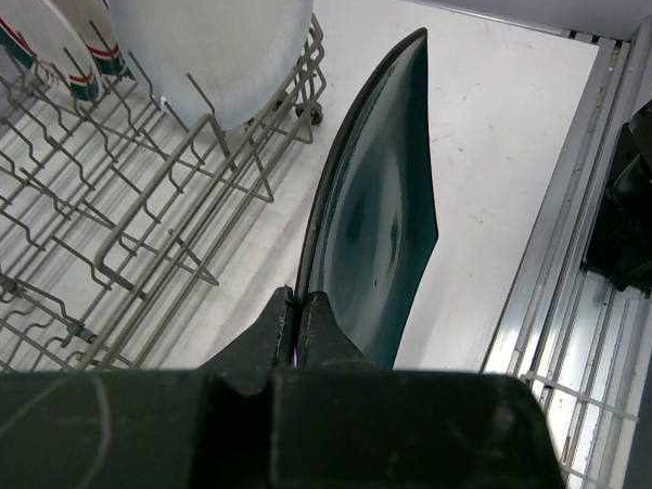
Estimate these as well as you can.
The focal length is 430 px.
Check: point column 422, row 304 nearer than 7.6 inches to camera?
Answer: No.
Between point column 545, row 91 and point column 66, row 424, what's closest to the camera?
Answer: Point column 66, row 424.
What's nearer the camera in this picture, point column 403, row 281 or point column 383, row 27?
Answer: Point column 403, row 281.
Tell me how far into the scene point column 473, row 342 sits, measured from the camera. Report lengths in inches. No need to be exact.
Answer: 17 inches.
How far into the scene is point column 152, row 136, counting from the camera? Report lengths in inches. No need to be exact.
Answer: 22 inches.
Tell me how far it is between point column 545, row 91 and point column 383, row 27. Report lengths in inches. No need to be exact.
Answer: 10 inches.
